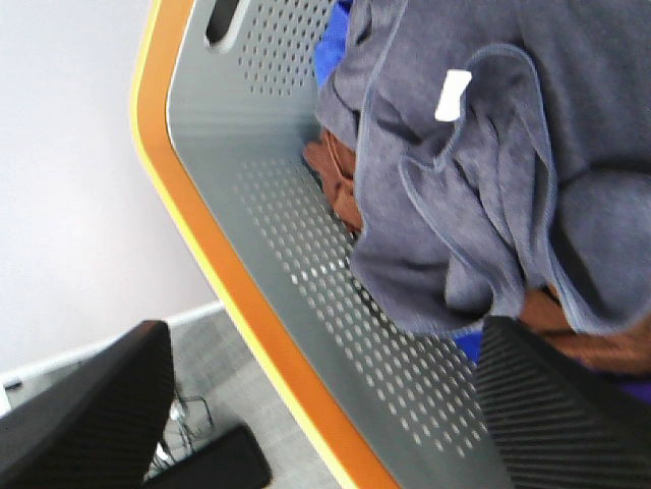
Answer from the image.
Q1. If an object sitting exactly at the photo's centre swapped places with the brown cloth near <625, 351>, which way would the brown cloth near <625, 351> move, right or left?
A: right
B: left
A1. B

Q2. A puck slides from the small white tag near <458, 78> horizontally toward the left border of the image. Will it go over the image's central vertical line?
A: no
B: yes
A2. B

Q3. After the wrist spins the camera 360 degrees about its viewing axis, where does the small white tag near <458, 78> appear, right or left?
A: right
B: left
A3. A

